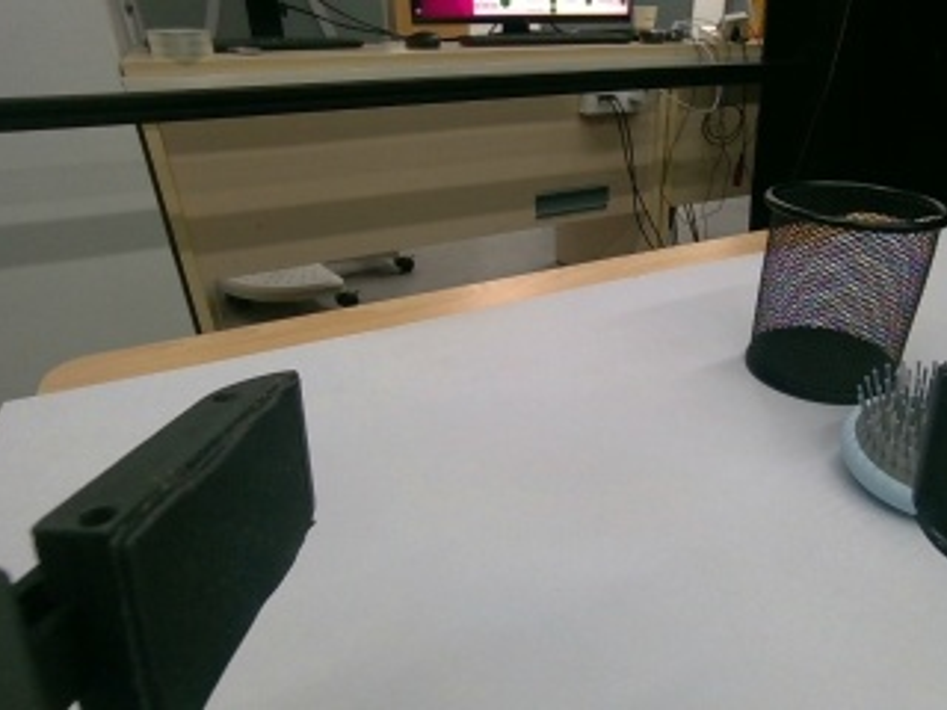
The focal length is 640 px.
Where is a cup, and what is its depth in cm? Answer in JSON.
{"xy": [850, 244], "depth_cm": 29.9}
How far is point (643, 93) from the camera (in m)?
1.592
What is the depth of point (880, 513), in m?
0.264
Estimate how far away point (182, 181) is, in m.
1.244
